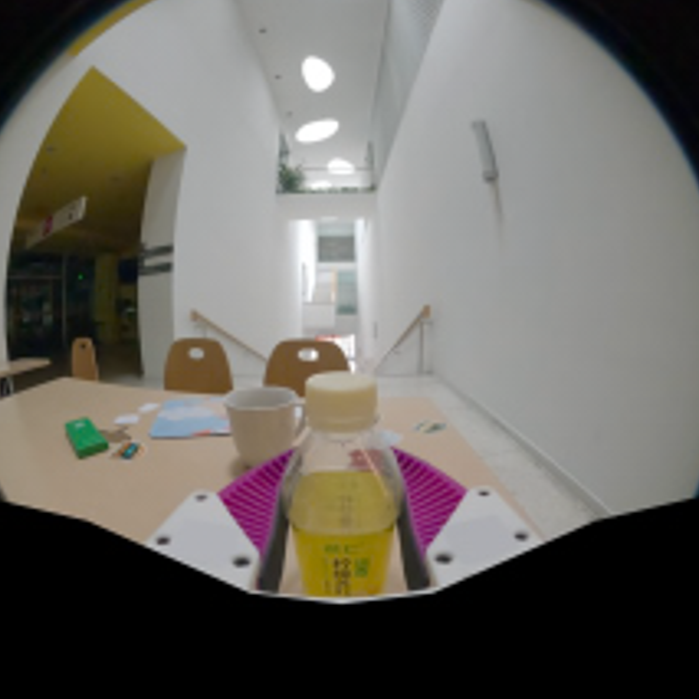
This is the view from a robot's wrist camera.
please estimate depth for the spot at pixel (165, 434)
Roughly 0.38 m
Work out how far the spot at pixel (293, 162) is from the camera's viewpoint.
Roughly 5.53 m
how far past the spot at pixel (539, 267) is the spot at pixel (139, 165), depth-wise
Roughly 0.87 m
